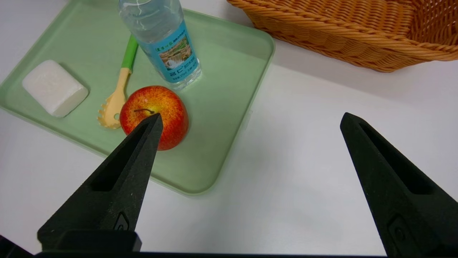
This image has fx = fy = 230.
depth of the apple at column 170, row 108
The apple at column 170, row 108 sits about 26.6 cm away.
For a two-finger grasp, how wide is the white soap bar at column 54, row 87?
I'd estimate 5.9 cm.
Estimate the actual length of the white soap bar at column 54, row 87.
Approximately 8.6 cm.
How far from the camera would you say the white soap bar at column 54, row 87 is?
That's 33.4 cm.
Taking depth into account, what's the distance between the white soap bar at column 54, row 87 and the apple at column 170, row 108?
Around 20.2 cm.
